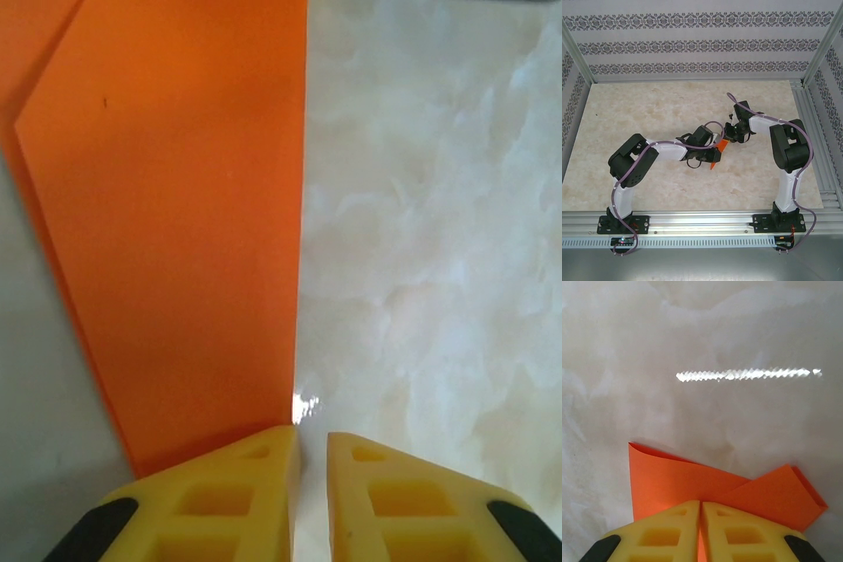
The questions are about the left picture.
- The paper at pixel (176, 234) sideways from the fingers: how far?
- Best guess: 0.024 meters to the left.
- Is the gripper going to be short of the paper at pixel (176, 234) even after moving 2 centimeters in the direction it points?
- no
